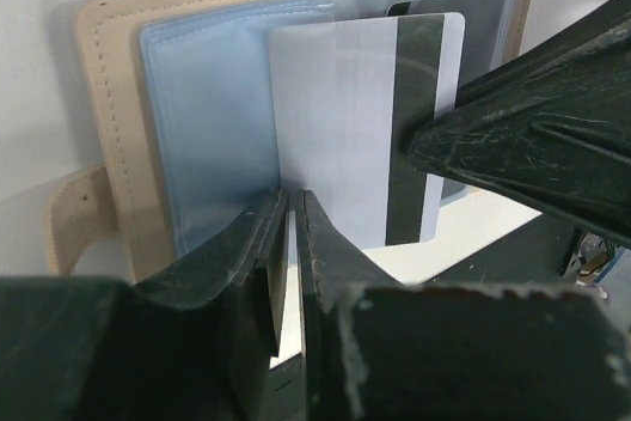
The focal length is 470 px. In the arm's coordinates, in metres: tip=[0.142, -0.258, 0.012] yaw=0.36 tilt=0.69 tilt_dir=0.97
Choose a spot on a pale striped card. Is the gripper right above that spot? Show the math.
Pale striped card: at (334, 127)
Going straight down, the gripper lands at: (278, 184)
Gap right in the image ≈ 0.013 m
Gap up in the image ≈ 0.022 m
Image right, in the arm's axes = (cos(yaw), sin(yaw)) = (cos(0.36), sin(0.36)) = (0.936, 0.352)
Image up, in the arm's axes = (-sin(yaw), cos(yaw)) = (-0.352, 0.936)
Move = gap right × image right + gap up × image up = 0.013 × (0.936, 0.352) + 0.022 × (-0.352, 0.936) = (0.004, 0.025) m
Goal = tip + move = (0.142, -0.258) + (0.004, 0.025) = (0.146, -0.233) m
Length of the move = √(0.004² + 0.025²) = 0.025 m
Lined up (within 0.02 m)? 0.025 ≥ 0.02, so no
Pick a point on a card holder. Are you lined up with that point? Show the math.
Card holder: at (202, 127)
Going straight down, the gripper lands at: (278, 184)
Gap right in the image ≈ -0.025 m
Gap up in the image ≈ 0.030 m
Image right, in the arm's axes = (cos(yaw), sin(yaw)) = (cos(0.36), sin(0.36)) = (0.936, 0.352)
Image up, in the arm's axes = (-sin(yaw), cos(yaw)) = (-0.352, 0.936)
Move = gap right × image right + gap up × image up = -0.025 × (0.936, 0.352) + 0.030 × (-0.352, 0.936) = (-0.034, 0.019) m
Goal = tip + move = (0.142, -0.258) + (-0.034, 0.019) = (0.108, -0.239) m
Length of the move = √((-0.034)² + 0.019²) = 0.039 m
Lined up (within 0.02 m)? 0.039 ≥ 0.02, so no
